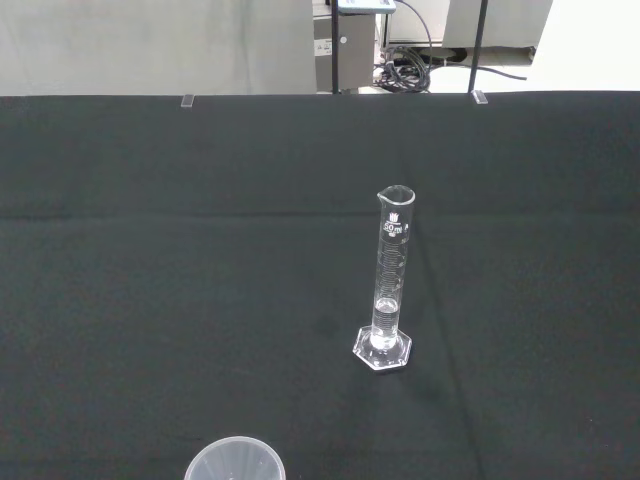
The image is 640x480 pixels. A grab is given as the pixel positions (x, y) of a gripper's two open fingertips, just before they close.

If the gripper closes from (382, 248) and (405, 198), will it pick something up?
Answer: Yes

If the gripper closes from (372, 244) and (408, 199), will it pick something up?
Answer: Yes

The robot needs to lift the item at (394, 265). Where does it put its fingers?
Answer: [[377, 200], [409, 246]]

